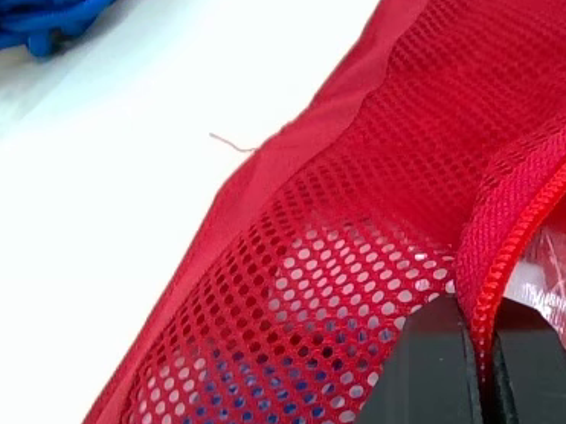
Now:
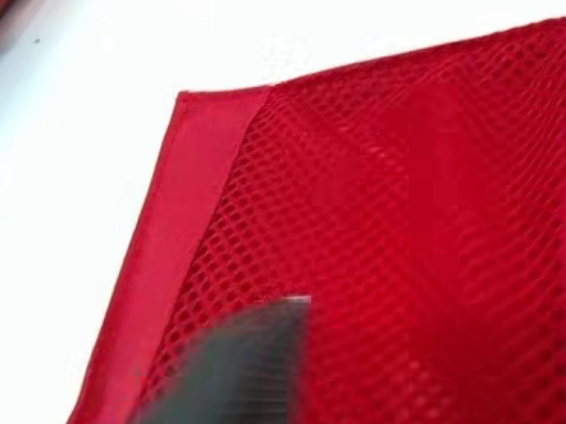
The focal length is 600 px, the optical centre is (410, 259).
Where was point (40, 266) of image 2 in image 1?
[193, 145]
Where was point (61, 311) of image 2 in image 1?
[217, 175]
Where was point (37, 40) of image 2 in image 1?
out of view
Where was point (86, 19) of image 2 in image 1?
out of view
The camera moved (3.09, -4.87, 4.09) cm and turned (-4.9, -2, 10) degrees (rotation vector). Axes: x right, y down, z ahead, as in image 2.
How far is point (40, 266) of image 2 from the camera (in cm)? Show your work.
In image 1: (193, 145)
Lens distortion: too large to triangulate
Depth by eye ≈ 17.7 cm
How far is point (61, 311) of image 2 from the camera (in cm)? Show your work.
In image 1: (217, 175)
Lens distortion: small
Corrected for the turn = (217, 175) rotated by (4.9, 2, -10) degrees = (221, 157)
Parallax in x = 221 - 61 = 160 px
Pixels from centre = 221 - 410 = -189 px
Depth = (focal length × move right - pixels from centre × move ahead) / parallax = (600 × 3.09 - (-189) × 4.09) / 160 = (1854 - (-773.01)) / 160 = 2627.01 / 160 = 16.4 cm
